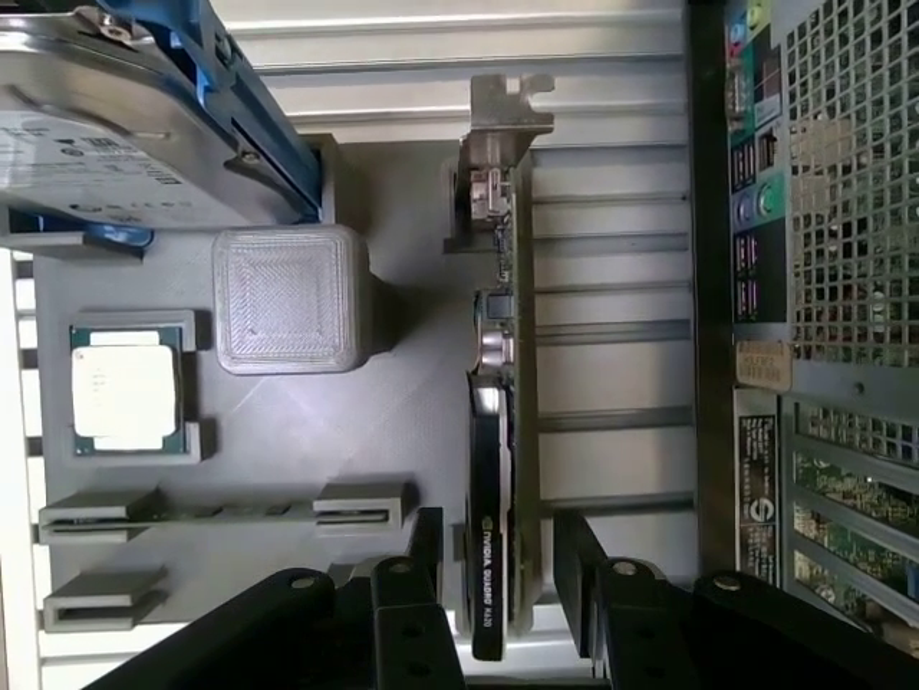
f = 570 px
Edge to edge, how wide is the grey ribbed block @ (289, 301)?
2.9 centimeters.
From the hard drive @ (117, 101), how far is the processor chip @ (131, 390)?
14.6 centimeters.
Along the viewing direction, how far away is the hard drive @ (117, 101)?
11.9 centimeters.
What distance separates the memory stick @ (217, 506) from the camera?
24.8 centimeters.
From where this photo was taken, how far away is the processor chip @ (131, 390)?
23.1 centimeters.
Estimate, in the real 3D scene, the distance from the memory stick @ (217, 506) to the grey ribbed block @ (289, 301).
17.6 centimeters.
